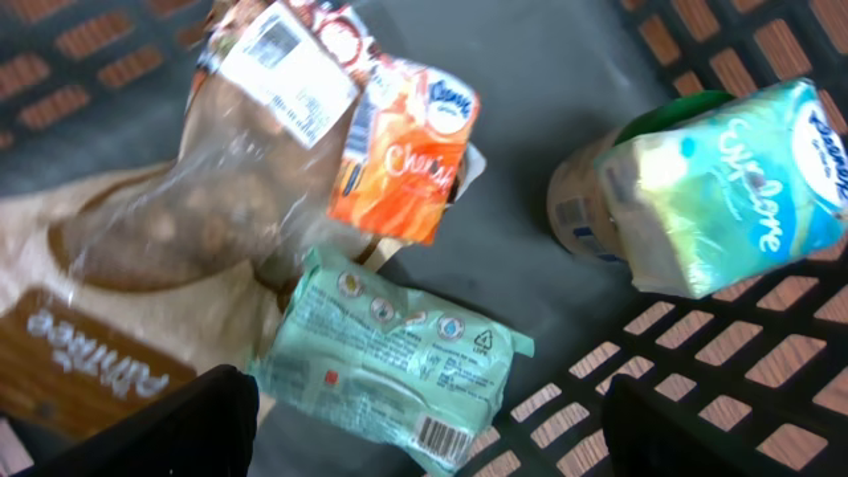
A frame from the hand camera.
The vertical direction in the picture that takes the orange packet at [403, 158] to the green packet at [396, 351] is down.
The orange packet at [403, 158] is the target; the vertical direction the brown bag at [146, 252] needs to travel in the image is up.
best vertical move in the frame to get away from the tissue pack: down
Horizontal side of the fingertips where the tissue pack appears: right
